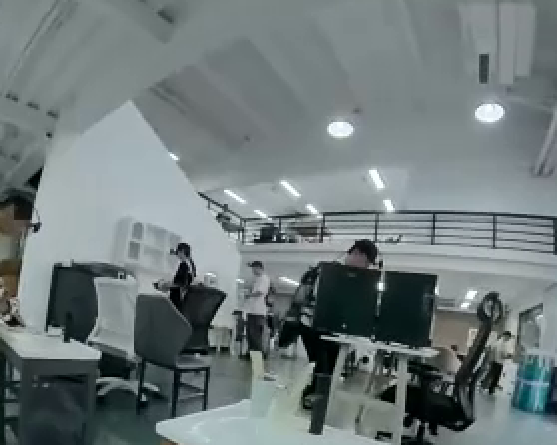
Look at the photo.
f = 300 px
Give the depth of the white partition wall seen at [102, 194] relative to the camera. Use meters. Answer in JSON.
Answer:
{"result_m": 3.42}
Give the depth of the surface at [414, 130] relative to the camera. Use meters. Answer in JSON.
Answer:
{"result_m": 6.62}
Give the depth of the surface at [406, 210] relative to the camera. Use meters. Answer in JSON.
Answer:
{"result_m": 6.48}
